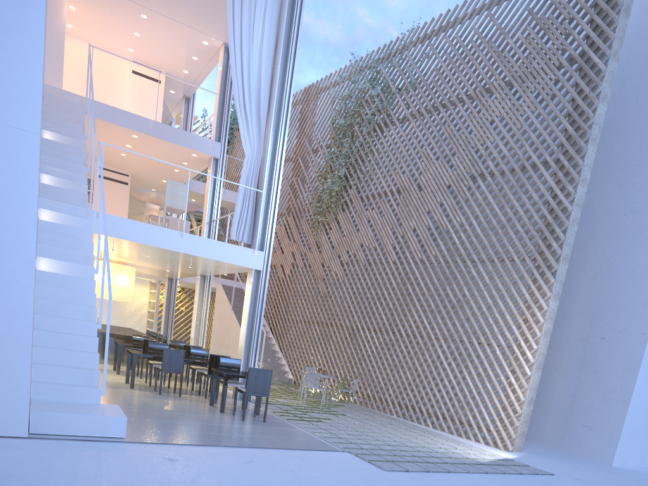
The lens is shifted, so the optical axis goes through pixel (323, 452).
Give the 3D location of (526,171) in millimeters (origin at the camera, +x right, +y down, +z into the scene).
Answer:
(1785, -2474, 4581)

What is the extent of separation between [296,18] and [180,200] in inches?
71.0

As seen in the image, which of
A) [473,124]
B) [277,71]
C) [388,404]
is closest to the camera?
[277,71]

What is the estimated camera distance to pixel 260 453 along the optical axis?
10.2 feet

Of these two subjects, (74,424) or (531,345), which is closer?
(74,424)

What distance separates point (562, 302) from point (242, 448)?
4009mm

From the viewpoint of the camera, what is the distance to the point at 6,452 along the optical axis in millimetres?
2338

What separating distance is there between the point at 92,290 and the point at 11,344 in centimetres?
133

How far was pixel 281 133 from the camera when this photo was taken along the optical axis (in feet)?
15.1

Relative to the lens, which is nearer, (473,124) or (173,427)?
(173,427)

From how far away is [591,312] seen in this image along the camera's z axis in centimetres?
508

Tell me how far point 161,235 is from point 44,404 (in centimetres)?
216

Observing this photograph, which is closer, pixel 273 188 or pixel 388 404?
pixel 273 188

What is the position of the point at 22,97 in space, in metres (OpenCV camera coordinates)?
(-1.30, -1.53, 2.24)

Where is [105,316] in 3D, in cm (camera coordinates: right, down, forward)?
(-395, -246, 940)

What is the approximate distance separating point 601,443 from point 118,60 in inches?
286

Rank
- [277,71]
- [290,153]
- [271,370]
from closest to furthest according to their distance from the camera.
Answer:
1. [271,370]
2. [277,71]
3. [290,153]

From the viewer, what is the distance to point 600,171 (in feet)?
16.6

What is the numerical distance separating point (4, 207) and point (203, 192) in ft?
21.0

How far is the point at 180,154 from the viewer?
6.19 m

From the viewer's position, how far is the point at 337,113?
6373 mm

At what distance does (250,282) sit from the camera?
191 inches

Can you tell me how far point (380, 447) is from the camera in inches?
152
